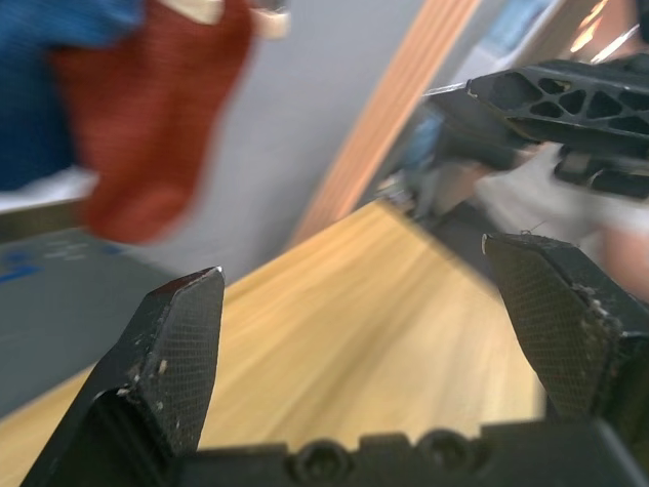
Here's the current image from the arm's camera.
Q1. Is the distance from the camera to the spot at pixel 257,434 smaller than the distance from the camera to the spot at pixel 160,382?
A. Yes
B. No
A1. B

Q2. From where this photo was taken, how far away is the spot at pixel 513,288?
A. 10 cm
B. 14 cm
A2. A

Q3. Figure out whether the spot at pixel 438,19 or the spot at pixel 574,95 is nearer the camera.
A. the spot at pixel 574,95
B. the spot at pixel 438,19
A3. A

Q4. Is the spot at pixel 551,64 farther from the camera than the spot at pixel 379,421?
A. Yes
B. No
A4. B

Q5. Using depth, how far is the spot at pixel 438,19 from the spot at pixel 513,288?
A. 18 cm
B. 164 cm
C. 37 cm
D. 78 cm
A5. C

